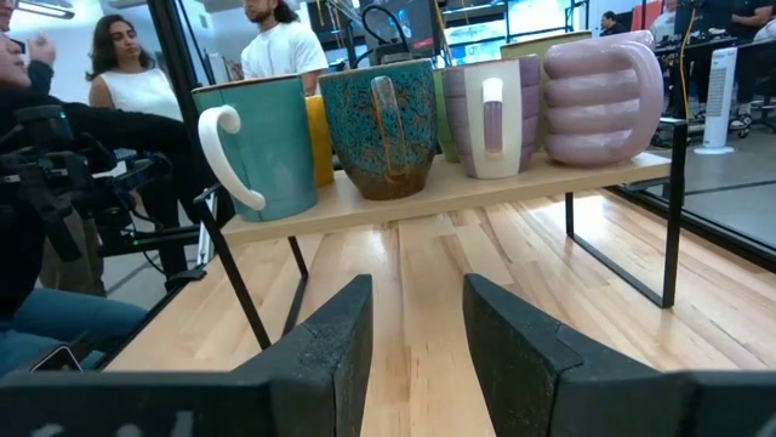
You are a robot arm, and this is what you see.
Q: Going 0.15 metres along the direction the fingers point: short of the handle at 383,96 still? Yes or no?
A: yes
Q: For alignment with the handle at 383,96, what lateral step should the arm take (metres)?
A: 0.015 left
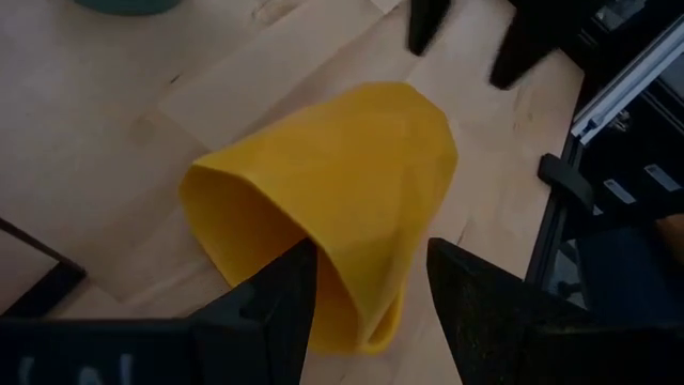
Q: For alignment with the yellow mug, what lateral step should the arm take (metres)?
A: 0.013 left
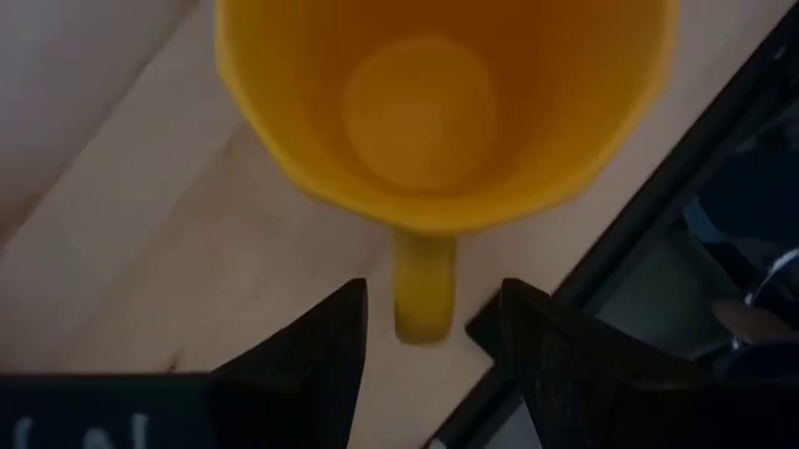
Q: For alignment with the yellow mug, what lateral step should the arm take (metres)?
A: 0.007 right
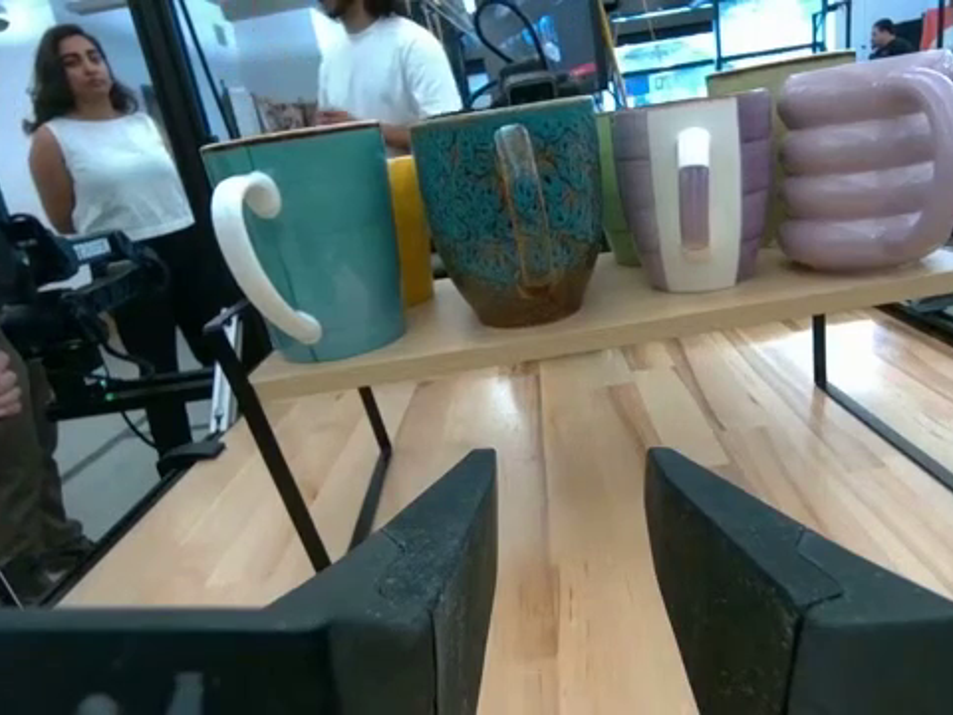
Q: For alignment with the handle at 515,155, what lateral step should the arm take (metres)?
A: 0.015 left
